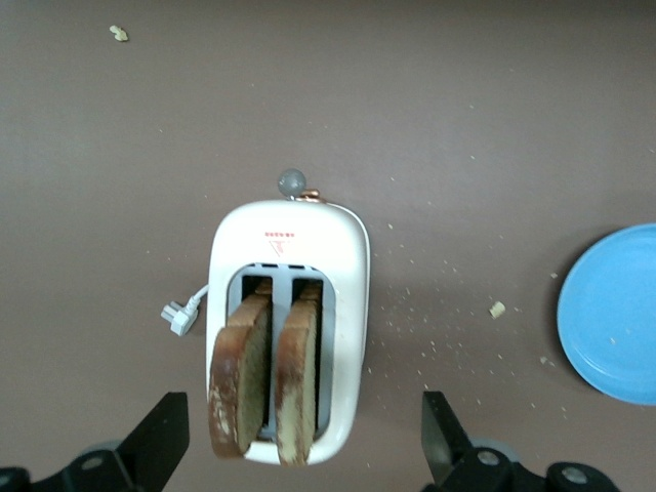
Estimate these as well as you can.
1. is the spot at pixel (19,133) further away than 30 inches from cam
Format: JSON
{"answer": false}
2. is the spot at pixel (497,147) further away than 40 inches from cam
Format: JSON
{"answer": false}
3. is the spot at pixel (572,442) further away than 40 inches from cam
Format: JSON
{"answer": false}
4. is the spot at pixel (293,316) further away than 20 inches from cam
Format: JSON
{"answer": false}
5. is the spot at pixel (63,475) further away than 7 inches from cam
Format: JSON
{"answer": false}
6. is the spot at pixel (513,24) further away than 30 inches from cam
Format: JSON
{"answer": false}
